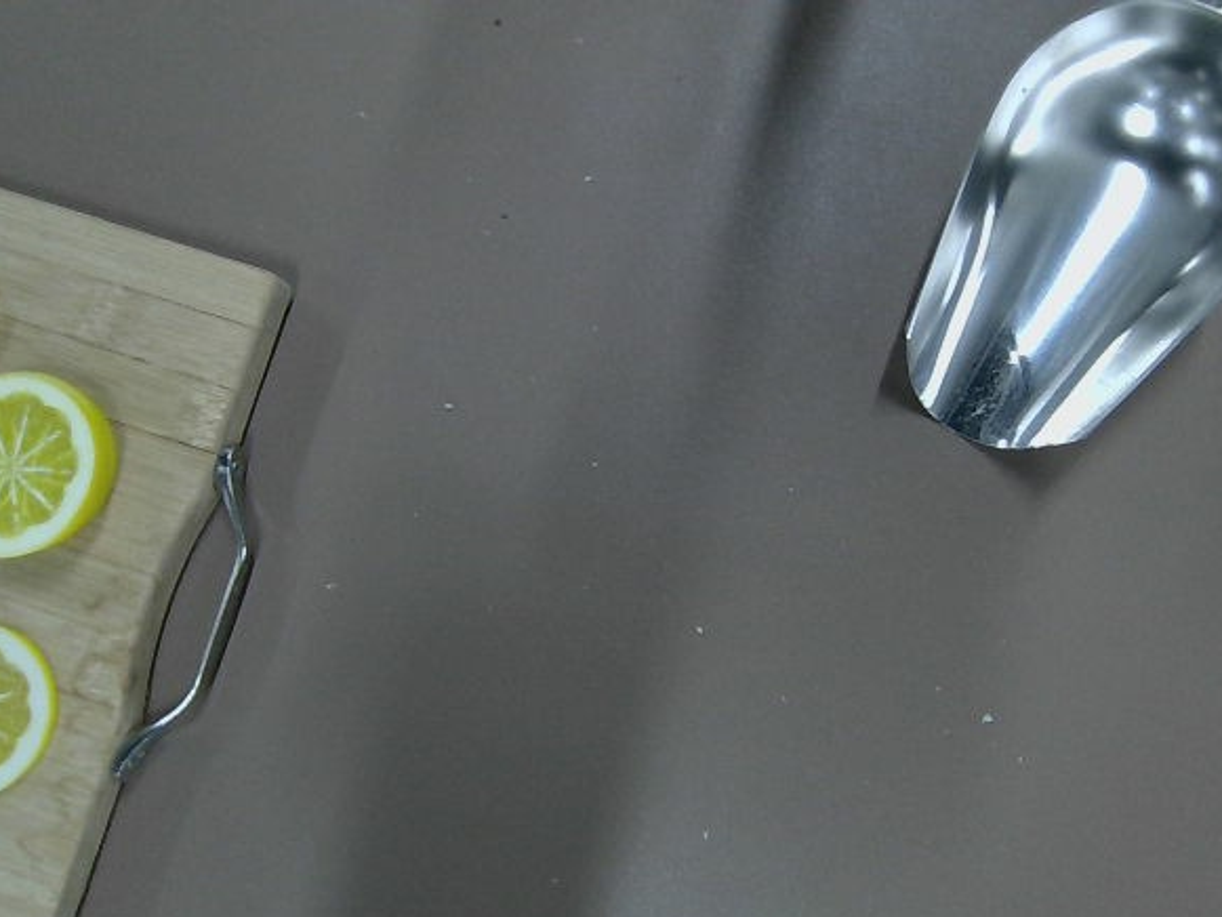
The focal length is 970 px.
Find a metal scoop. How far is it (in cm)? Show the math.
Pixel: (1098, 223)
Endpoints: (985, 128), (1206, 312)
Size in the image = √((1206 - 985)² + (312 - 128)²) = 288 px
True size ≈ 9.5 cm
Distance from the camera = focal length · true size / size in the image = 970 · 9.5 / 288 = 32.0 cm
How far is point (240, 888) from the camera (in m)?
0.335
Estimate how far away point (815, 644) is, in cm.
34.1
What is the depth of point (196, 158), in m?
0.356
